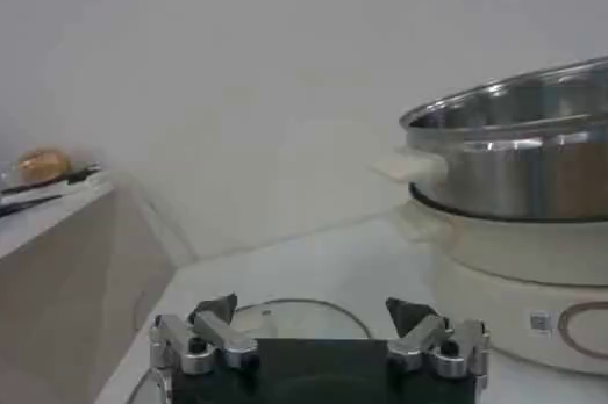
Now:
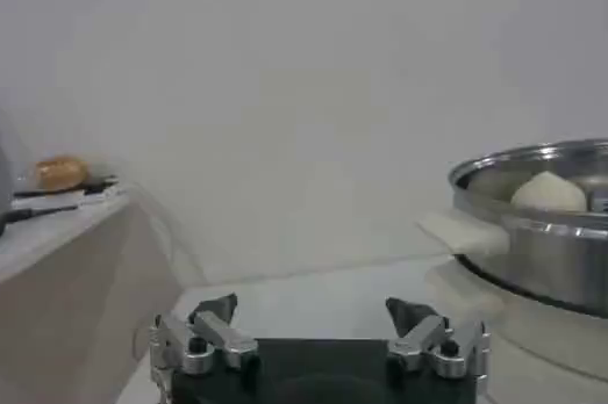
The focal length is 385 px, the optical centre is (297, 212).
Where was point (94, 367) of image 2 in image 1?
[103, 350]
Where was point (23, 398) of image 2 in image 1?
[41, 387]
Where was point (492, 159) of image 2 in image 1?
[444, 102]
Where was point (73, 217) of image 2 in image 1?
[58, 205]
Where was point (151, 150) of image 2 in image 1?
[128, 135]
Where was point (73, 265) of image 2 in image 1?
[69, 255]
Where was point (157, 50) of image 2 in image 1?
[121, 35]
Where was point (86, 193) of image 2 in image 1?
[70, 182]
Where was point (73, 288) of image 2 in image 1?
[72, 277]
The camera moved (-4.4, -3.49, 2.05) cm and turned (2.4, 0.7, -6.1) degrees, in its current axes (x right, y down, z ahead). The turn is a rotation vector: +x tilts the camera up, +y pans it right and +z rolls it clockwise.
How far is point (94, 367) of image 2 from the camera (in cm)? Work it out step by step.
In image 1: (103, 350)
Lens distortion: small
With the camera's turn undone = (103, 350) rotated by (-2.4, -0.7, 6.1) degrees = (79, 347)
Disparity in y = 347 - 367 = -20 px
Pixels from centre = 347 - 212 = 135 px
Depth = (focal length * move down - pixels from centre * move ahead) / disparity = (385 * (-3.49) - 135 * 2.05) / (-20) = (-1343.65 - 276.75) / (-20) = -1620.4 / (-20) = 81.0 cm
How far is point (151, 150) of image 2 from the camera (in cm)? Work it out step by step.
In image 1: (128, 135)
Lens distortion: small
With the camera's turn undone = (128, 135) rotated by (-2.4, -0.7, 6.1) degrees = (132, 134)
Disparity in x = 132 - 151 = -19 px
Pixels from centre = 132 - 297 = -165 px
Depth = (focal length * move right - pixels from centre * move ahead) / disparity = (385 * (-4.4) - (-165) * 2.05) / (-19) = (-1694 - (-338.25)) / (-19) = -1355.75 / (-19) = 71.4 cm
